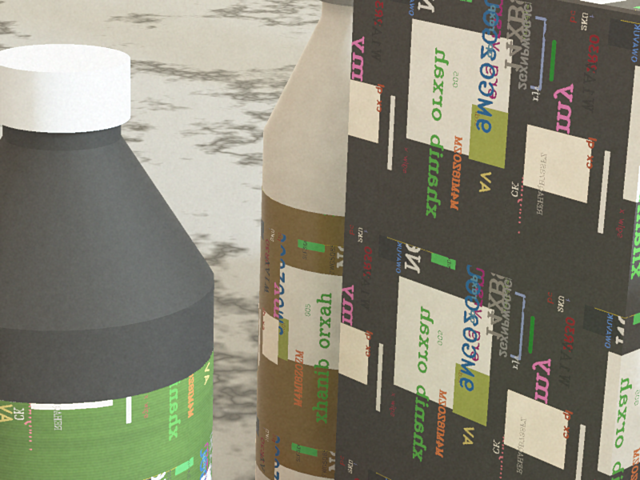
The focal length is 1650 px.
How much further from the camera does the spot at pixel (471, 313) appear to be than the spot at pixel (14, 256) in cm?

6.9 cm.

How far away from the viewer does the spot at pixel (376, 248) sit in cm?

43.9 cm.

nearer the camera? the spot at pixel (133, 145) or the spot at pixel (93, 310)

The spot at pixel (93, 310).

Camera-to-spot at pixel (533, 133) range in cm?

39.2 cm.

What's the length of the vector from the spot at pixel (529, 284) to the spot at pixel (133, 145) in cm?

56.7 cm.

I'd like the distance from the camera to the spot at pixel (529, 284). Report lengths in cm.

40.2 cm.

